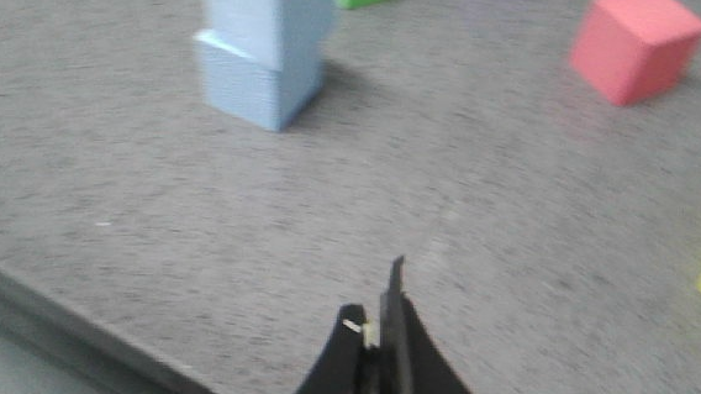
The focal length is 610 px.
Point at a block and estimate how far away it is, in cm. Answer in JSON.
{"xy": [637, 38], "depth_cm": 43.7}
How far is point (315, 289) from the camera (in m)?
0.349
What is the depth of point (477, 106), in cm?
46.2
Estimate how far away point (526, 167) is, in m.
0.424
